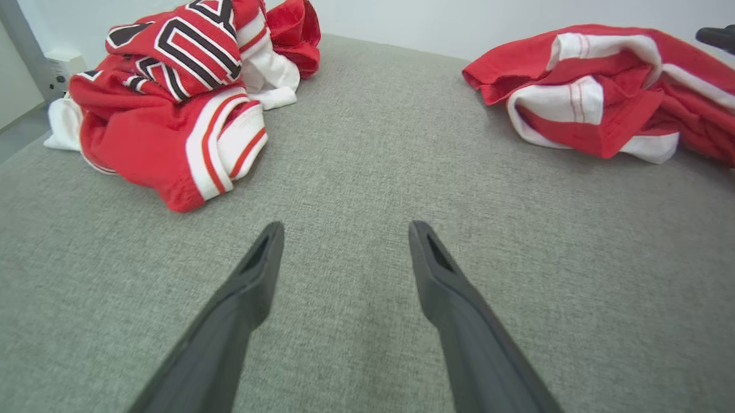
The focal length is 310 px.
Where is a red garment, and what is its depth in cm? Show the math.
Pixel: (291, 18)
Edges: (287, 0), (306, 78)
Span in pixels = √((306 − 287)² + (78 − 0)²) = 80 px
Actual span ≈ 6.2 cm
Depth = focal length × actual span ÷ span in pixels = 310 × 6.2 ÷ 80 = 24.0 cm
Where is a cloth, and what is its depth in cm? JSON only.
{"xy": [612, 89], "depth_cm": 17.9}
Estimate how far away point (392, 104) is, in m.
0.250
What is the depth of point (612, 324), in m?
0.142
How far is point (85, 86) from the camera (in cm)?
17.7
